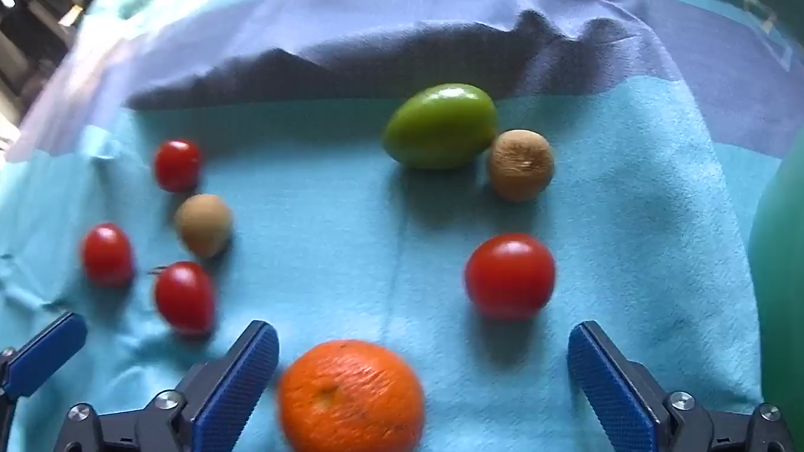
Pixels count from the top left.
- How far back from the lens is the green fruit in centimeters? Reply in plain English.
- Somewhere near 12.1 centimeters.
- Could you tell me whether the green fruit would fit into a gap 2 centimeters wide? (Y/N)
- N.
